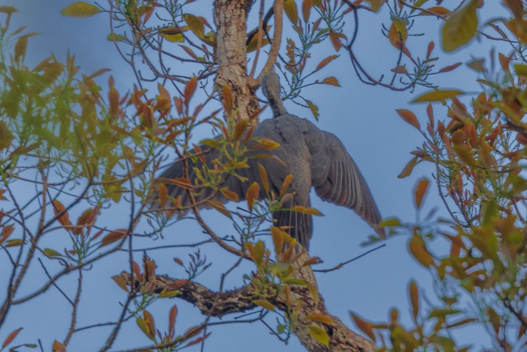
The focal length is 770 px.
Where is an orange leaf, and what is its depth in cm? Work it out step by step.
Pixel: (414, 299)
Edge pixels: (413, 281), (416, 318)
Size in pixels = √((416 − 413)² + (318 − 281)²) = 37 px
Physical size ≈ 7.6 cm
Distance from the camera = focal length × physical size / size in pixels = 770 × 7.6 / 37 = 158.2 cm
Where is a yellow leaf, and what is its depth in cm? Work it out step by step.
Pixel: (438, 96)
Edge pixels: (413, 99), (463, 92)
Size in pixels = √((463 − 413)² + (99 − 92)²) = 50 px
Physical size ≈ 9.4 cm
Distance from the camera = focal length × physical size / size in pixels = 770 × 9.4 / 50 = 144.8 cm
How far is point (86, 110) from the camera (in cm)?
178.3
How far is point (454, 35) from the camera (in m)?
1.451
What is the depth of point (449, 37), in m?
1.449
